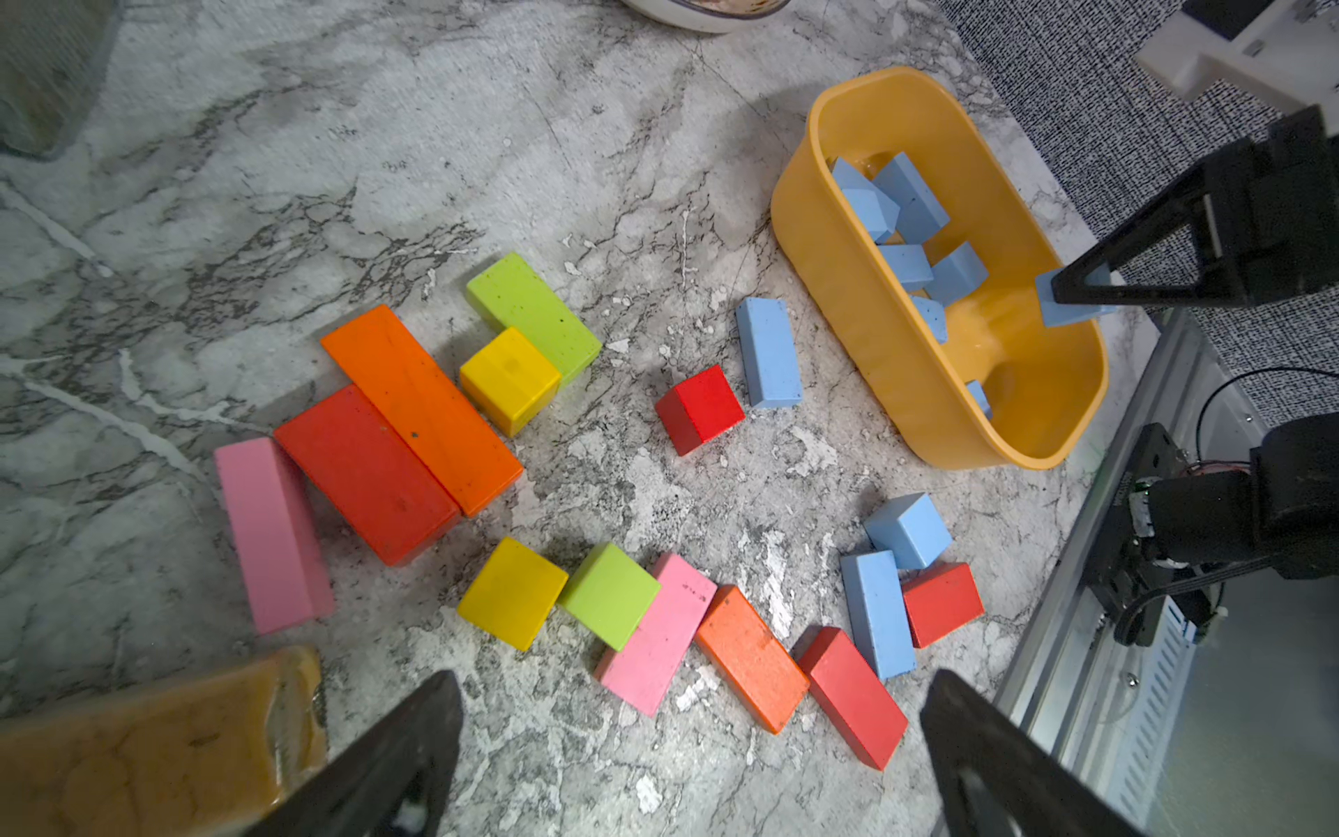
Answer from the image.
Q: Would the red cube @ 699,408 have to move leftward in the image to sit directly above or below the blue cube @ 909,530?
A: no
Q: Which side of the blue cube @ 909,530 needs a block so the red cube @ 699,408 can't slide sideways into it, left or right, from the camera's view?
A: left
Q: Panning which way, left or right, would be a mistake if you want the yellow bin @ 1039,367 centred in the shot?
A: left
